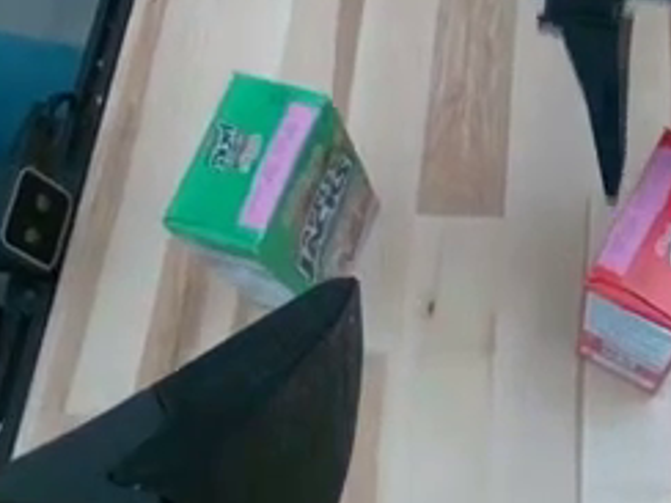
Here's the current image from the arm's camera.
If you stretched a string from point (372, 454) straight to point (290, 218), how long would it be? Round it.
=> 13 centimeters
closer one? point (589, 72) / point (290, 218)
=> point (589, 72)
Which is closer to where the photo was taken from, point (372, 454) or point (336, 443)?
=> point (336, 443)
What's the range from the camera to point (653, 199)? Round it.
=> 32 centimeters
Along the viewing direction, how far away is point (515, 416)? Round it.
=> 42 centimeters
Let me check the distance from point (515, 416) to point (653, 199). Round it.
=> 15 centimeters
